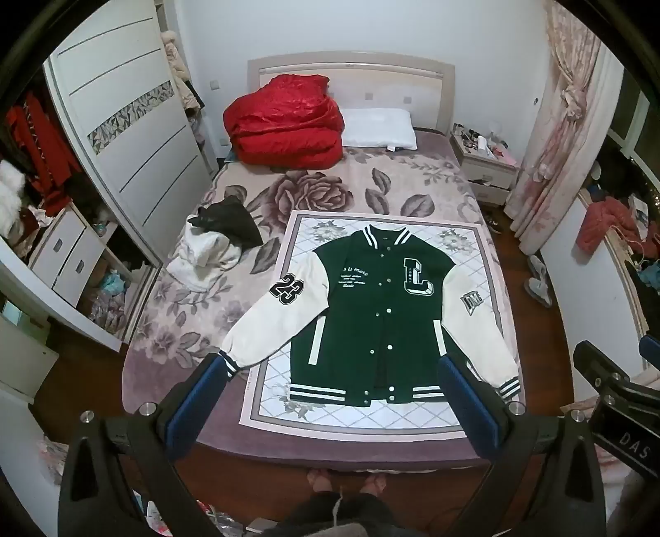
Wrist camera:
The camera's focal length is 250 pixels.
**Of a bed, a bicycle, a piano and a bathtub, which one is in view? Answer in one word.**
Bed

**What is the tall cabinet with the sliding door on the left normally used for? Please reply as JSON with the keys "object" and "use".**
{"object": "wardrobe", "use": "storing clothes and other belongings"}

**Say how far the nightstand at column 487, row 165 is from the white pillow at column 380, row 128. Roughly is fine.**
~84cm

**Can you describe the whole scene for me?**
This is a bedroom seen from the foot of a bed, with a varsity jacket spread out on a patterned mat on top of the floral bedding. A bundled red quilt and a pillow sit near the headboard, with an open wardrobe on the left and a nightstand and pink curtains on the right. Dark gripper arms reach in from the bottom of the view, and someone's feet can be seen on the wooden floor.

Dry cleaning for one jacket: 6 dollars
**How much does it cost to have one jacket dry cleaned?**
Dry cleaning one jacket costs 6 dollars.

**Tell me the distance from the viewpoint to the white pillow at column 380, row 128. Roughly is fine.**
~141cm

